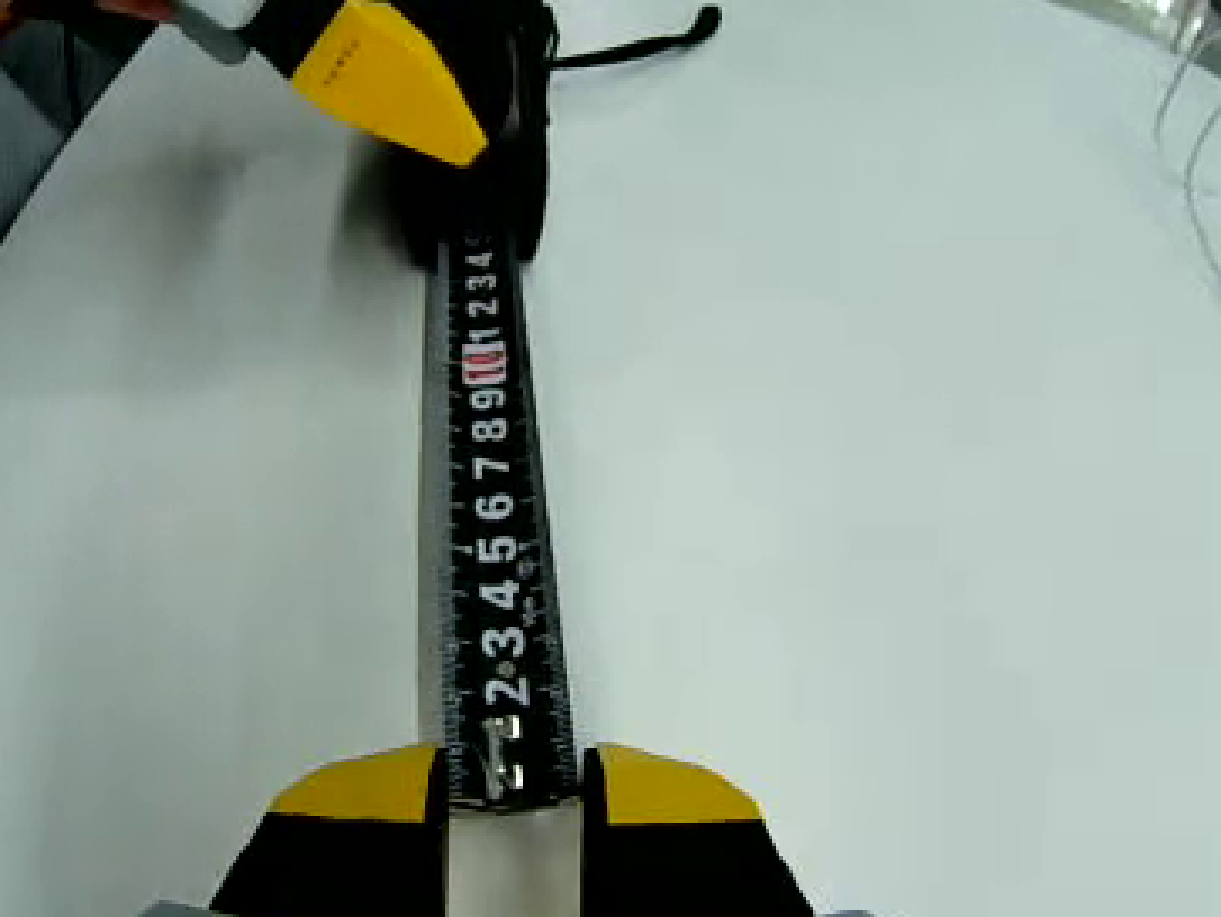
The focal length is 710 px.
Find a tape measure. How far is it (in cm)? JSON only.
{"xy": [497, 622], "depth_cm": 12.3}
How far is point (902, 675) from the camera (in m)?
0.139
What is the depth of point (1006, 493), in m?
0.166
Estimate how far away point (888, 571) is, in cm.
15.5
